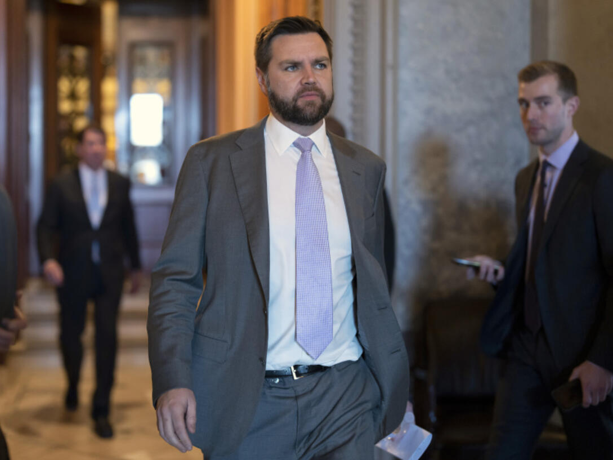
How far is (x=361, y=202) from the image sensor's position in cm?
210

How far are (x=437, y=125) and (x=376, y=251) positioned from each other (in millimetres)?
2133

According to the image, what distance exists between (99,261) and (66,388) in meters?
1.28

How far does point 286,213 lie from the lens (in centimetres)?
200

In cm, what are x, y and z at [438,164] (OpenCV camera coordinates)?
(71, -35, 415)

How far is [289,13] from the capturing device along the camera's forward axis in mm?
5104

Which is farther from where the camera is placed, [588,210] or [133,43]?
[133,43]

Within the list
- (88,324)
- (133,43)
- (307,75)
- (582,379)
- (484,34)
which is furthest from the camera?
(133,43)

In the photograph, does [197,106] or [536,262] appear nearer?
[536,262]

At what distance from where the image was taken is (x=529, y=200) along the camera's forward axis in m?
3.01

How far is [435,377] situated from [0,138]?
4.84 m

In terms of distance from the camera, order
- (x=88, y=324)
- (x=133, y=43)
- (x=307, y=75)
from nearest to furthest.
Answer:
(x=307, y=75) → (x=88, y=324) → (x=133, y=43)

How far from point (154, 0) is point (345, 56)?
6.77 m

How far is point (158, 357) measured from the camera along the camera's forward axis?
180cm

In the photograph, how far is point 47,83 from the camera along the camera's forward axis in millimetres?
9940

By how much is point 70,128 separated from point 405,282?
7578mm

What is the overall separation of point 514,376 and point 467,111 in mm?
1757

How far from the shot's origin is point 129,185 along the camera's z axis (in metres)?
5.55

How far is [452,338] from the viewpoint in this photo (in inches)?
153

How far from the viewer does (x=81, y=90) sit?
34.8 feet

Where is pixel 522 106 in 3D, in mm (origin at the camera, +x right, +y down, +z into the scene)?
(830, -475, 2967)

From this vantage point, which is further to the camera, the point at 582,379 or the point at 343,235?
the point at 582,379

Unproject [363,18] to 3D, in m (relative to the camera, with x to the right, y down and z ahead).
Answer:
(0.30, -1.11, 4.06)
